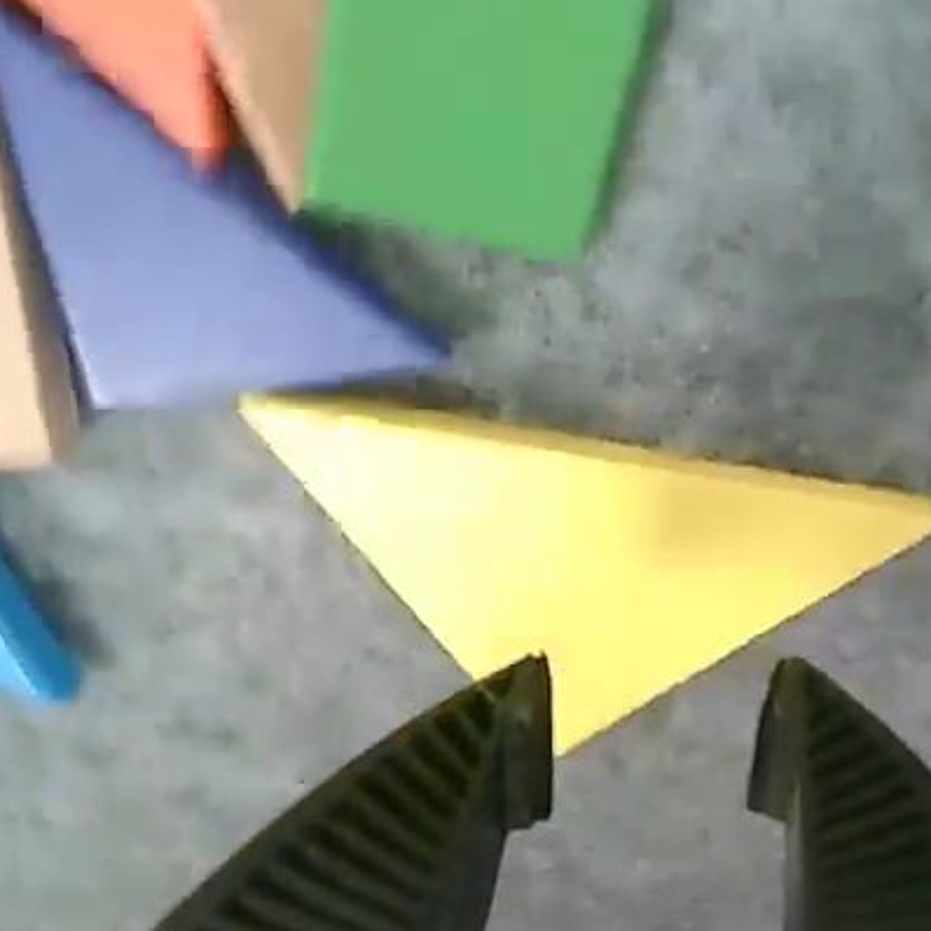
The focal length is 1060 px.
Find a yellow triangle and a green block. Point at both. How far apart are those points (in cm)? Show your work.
Yellow triangle: at (621, 562), depth ≈ 14.6 cm
Green block: at (476, 78), depth ≈ 11.9 cm
Difference across the image ≈ 5.8 cm
Depth difference = 14.6 - 11.9 = 2.7 cm
Straight-line distance = √(difference across the image² + depth difference²) = √(5.8² + 2.7²) = 6.4 cm
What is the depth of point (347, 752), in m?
0.167
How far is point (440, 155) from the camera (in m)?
0.122
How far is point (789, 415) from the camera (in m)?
0.144
